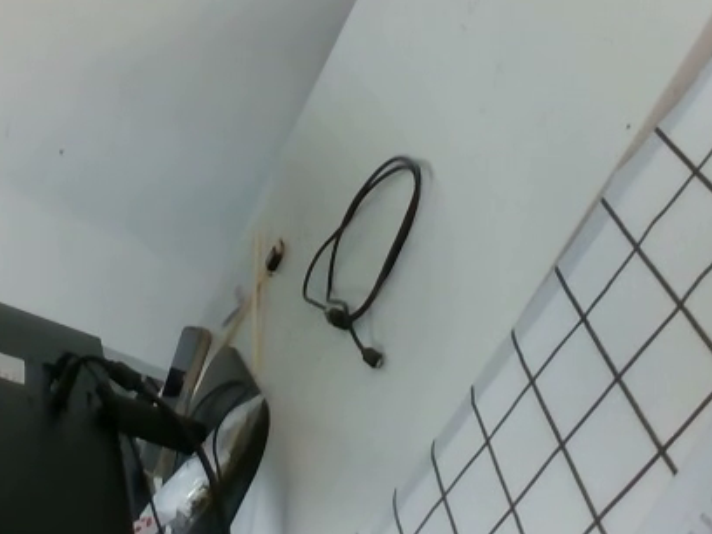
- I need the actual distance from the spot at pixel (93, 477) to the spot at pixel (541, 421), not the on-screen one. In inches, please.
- 15.4in or so.
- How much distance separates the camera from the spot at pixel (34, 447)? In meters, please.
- It's roughly 0.756m from the lens.
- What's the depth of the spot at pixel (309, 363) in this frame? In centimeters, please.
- Depth: 81.6cm.
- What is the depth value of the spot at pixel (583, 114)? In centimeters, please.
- 58.4cm, roughly.
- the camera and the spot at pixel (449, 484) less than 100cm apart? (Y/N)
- Y
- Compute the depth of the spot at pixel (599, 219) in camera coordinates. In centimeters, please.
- The camera is 52.5cm from the spot at pixel (599, 219).
